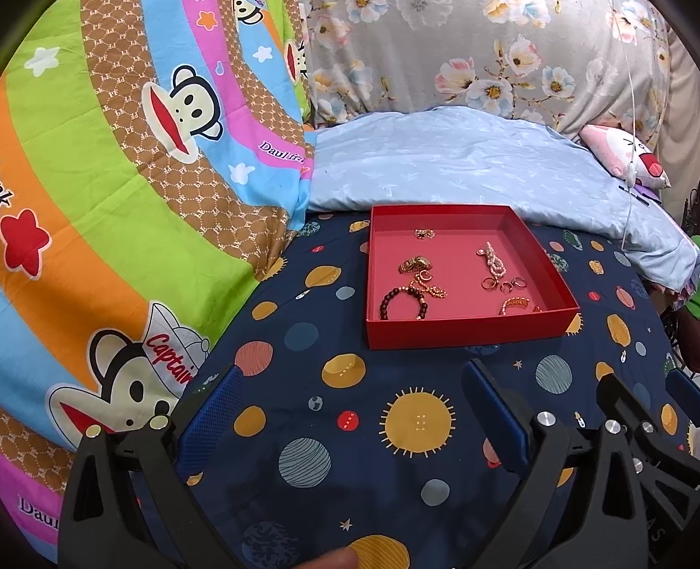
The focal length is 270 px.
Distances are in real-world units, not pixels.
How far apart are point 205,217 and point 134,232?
124mm

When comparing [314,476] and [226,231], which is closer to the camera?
[314,476]

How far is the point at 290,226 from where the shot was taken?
1.615 feet

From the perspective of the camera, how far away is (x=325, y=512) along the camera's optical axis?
0.548 feet

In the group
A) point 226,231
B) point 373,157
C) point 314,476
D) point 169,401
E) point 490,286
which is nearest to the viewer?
point 314,476

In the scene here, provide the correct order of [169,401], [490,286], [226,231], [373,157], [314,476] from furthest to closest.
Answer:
[373,157]
[226,231]
[490,286]
[169,401]
[314,476]

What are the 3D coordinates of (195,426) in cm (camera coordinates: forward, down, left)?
(6.6, 4.3, 4.7)

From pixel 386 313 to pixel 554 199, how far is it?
46.6 centimetres

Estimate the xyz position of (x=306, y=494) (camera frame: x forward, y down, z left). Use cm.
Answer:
(18.0, 17.8, 3.7)

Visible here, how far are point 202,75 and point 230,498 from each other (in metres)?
0.68

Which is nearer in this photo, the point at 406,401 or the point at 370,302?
the point at 406,401

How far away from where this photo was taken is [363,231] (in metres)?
0.46

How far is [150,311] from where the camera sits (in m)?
0.23

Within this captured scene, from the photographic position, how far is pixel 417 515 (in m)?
0.16

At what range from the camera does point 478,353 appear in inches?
10.28

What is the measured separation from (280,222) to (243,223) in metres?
0.06

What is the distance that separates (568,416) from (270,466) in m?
0.29

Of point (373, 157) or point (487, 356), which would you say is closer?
point (487, 356)

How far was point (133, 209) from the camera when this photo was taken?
257mm

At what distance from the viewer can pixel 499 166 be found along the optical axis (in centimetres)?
57.0

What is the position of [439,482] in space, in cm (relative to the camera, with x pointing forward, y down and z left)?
(17.5, 16.5, -7.4)

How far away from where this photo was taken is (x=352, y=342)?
0.970ft

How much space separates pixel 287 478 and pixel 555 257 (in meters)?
0.48
